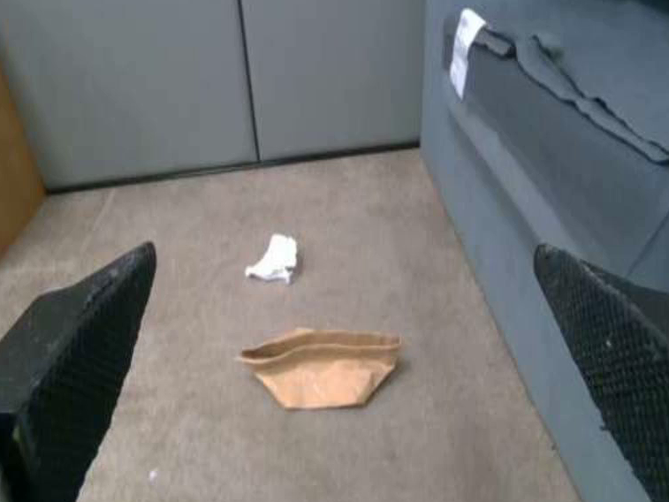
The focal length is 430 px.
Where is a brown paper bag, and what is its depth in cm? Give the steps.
Location: (313, 369)
Opposite edges: (248, 366), (390, 372)
Size in pixels = √((390 - 248)² + (372 - 366)²) = 142 px
Actual size ≈ 20.1 cm
Distance = focal length · actual size / size in pixels = 430 · 20.1 / 142 = 60.9 cm
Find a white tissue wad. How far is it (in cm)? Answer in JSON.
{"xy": [277, 263], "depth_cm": 80.8}
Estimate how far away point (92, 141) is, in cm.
107.4
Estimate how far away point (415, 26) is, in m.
1.02
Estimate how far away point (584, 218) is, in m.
0.40
